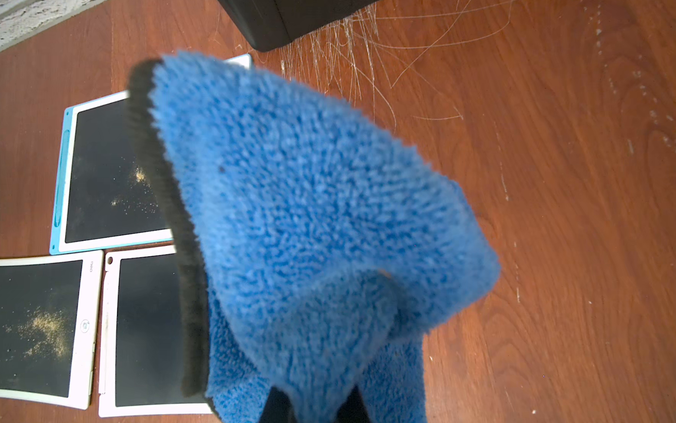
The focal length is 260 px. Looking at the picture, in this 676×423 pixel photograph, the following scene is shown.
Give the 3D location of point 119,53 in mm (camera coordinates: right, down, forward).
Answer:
(-298, -201, 329)

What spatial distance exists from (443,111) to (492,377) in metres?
0.207

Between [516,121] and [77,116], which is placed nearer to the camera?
[516,121]

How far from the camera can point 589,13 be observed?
23.3cm

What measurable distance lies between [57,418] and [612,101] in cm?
59.8

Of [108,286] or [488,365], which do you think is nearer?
[488,365]

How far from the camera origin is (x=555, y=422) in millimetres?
194

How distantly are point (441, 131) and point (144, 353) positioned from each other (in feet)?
1.163

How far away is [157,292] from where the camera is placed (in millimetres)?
260

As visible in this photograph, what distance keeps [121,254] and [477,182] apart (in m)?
0.371

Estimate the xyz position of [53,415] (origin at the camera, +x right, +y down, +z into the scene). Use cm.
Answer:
(-31.0, 20.7, 26.0)

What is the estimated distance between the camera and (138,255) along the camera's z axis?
27.0 centimetres

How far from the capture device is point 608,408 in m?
0.191

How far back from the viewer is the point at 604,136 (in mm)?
217

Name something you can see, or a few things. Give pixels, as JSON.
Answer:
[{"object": "blue cloth", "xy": [313, 205]}]

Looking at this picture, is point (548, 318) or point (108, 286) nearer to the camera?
point (548, 318)

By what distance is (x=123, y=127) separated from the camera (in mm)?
303

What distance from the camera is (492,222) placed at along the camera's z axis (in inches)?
8.67
